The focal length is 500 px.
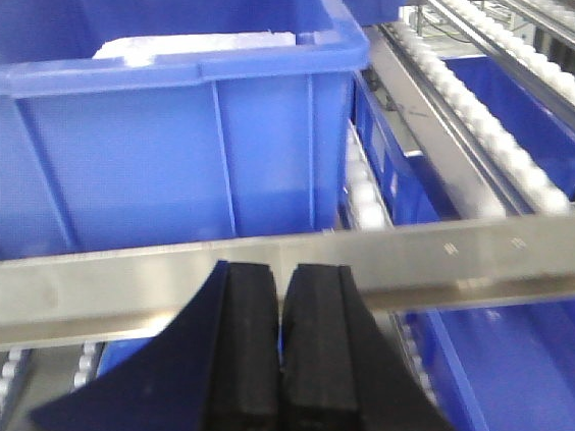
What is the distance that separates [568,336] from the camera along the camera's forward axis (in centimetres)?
94.7

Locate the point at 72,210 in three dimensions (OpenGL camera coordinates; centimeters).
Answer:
(-17.6, 0.4, -40.8)

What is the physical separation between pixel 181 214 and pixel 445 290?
234 mm

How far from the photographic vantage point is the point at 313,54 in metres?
0.331

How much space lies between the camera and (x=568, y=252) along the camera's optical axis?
0.449m

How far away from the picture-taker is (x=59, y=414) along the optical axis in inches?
2.51

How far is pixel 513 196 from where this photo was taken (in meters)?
0.513

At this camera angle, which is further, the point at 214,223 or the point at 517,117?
the point at 517,117

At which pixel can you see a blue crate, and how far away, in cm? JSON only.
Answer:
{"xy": [158, 129], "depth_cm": 36.5}

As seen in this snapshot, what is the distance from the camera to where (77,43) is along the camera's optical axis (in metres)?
0.711

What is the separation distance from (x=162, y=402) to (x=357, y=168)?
0.469 m

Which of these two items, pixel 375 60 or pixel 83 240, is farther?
pixel 375 60

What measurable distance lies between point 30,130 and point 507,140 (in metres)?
0.467

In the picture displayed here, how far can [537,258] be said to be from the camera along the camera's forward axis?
0.449m

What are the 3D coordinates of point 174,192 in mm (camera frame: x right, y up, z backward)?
(-91, 19, -404)

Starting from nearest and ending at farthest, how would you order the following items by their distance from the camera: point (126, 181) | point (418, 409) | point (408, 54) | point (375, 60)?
point (418, 409), point (126, 181), point (375, 60), point (408, 54)

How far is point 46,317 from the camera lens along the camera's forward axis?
412 millimetres

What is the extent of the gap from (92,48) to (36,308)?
0.498 m
